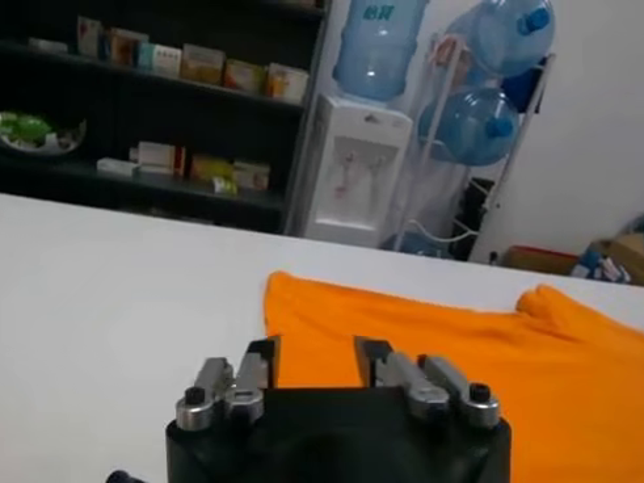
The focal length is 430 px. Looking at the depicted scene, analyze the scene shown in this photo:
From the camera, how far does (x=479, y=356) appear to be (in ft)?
1.430

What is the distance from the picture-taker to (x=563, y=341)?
49.6cm

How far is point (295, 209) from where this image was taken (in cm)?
177.4

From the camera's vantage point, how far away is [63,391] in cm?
28.6

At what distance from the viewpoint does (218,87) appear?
1.487m

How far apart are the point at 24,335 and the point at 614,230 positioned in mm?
2625

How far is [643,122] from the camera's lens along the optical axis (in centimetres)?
204.9

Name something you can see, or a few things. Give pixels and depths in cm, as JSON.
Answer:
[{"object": "shirt", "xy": [496, 374], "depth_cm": 41.4}]

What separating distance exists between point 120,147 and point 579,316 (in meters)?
1.720

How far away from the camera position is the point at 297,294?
46.0cm

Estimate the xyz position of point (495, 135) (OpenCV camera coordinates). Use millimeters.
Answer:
(582, -356, 1478)

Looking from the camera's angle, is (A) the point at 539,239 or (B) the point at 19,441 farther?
(A) the point at 539,239

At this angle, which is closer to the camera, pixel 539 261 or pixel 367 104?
pixel 367 104

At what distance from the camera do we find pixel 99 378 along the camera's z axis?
304 millimetres

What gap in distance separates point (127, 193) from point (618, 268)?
2157 millimetres

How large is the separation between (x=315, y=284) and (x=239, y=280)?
8.4cm

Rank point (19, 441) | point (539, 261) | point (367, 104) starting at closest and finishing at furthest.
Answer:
point (19, 441), point (367, 104), point (539, 261)

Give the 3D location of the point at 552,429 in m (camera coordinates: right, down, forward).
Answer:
(0.191, 0.156, 0.362)
